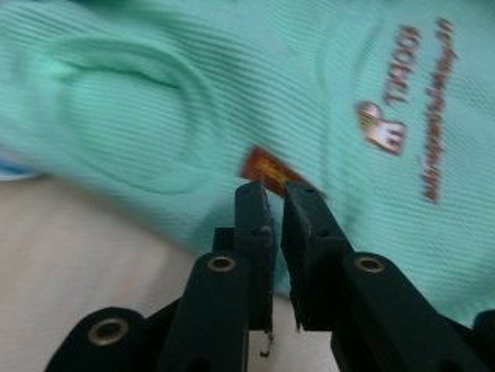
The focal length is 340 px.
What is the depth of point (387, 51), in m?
0.149
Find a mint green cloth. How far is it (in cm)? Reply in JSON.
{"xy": [404, 96], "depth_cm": 13.7}
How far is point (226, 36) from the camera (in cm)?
11.9
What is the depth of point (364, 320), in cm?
5.9
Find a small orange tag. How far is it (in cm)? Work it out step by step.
Location: (263, 168)
Edges: (268, 189), (282, 163)
Size in pixels = √((282 − 268)² + (189 − 163)²) = 30 px
Actual size ≈ 1.0 cm
Depth = focal length × actual size / size in pixels = 340 × 1.0 / 30 = 11.3 cm
